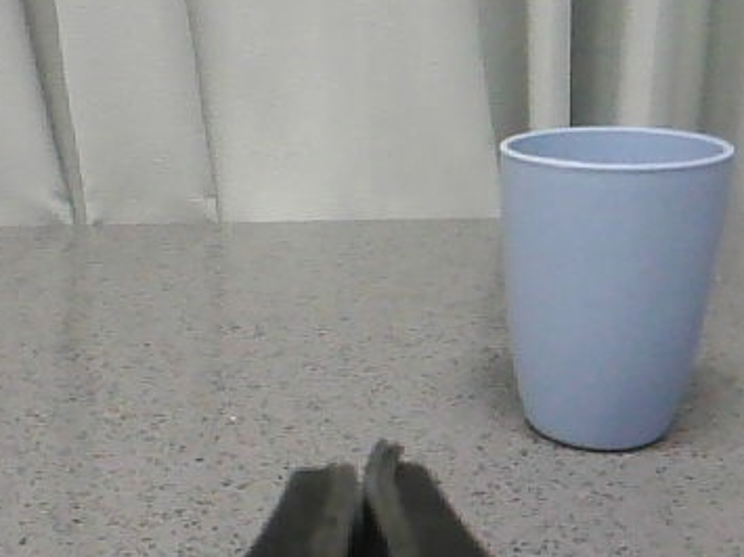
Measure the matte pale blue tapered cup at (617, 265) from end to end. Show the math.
True size ≈ 12.2 cm
Edges: (617, 128), (617, 449)
Size in the image = 449 − 128 = 321 px
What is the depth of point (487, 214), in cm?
69.4
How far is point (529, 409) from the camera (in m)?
0.385
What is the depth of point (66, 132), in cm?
65.9
